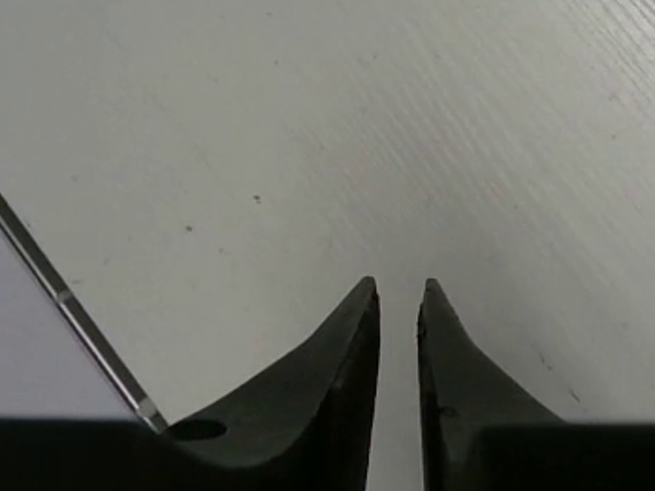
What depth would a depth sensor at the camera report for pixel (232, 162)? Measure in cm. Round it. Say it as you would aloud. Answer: thirty-two centimetres
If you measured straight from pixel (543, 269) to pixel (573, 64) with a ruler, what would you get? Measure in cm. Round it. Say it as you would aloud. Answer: eight centimetres
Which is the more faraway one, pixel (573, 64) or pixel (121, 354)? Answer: pixel (121, 354)
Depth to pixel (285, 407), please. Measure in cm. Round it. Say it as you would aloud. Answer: nine centimetres
